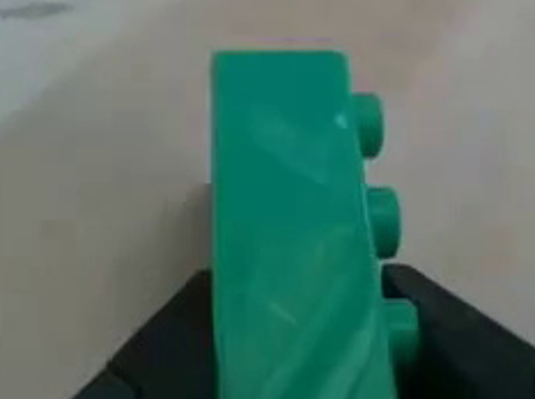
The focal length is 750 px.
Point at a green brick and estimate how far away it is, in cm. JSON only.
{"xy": [290, 306], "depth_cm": 8.3}
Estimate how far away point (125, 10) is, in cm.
15.0
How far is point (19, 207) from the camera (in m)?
0.12
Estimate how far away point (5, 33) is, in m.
0.14
